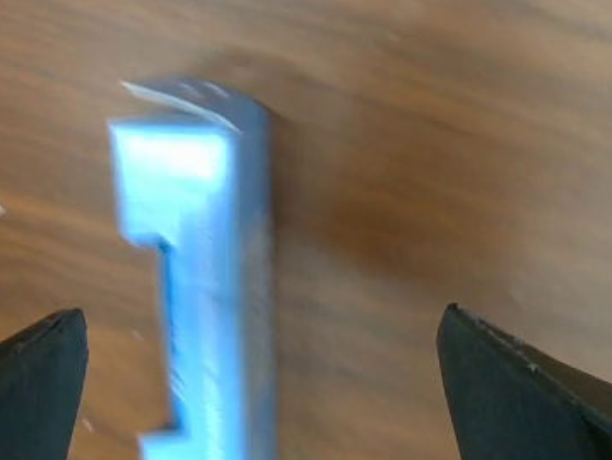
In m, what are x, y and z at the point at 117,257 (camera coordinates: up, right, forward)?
(-0.009, -0.064, 0.224)

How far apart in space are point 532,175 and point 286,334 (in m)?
0.090

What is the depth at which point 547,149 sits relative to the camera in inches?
7.39

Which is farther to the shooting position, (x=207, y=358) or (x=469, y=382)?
(x=207, y=358)

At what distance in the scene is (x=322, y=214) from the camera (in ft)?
0.675

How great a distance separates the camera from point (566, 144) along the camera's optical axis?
0.611 ft

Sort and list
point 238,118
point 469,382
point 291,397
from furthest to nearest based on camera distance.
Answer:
point 291,397 > point 238,118 > point 469,382

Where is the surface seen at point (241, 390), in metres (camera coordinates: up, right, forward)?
(-0.045, -0.018, 0.188)

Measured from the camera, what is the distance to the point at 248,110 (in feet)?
0.612

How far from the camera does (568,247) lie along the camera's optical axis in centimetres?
19.5

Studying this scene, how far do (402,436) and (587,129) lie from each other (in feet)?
0.368

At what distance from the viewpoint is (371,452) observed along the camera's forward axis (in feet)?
0.749

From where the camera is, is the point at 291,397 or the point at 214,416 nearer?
the point at 214,416

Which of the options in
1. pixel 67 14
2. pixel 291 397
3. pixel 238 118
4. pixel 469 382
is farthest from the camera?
pixel 291 397

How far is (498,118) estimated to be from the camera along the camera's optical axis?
0.188 metres

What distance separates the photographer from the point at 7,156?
220mm

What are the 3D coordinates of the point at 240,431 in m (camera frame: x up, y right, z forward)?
(-0.058, -0.019, 0.191)

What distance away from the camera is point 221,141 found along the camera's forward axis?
0.541 ft

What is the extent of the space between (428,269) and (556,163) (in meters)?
0.047

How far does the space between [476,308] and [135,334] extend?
0.376 ft

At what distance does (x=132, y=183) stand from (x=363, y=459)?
12.5 centimetres

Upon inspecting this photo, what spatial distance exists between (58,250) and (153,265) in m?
0.035

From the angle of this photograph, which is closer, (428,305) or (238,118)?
(238,118)
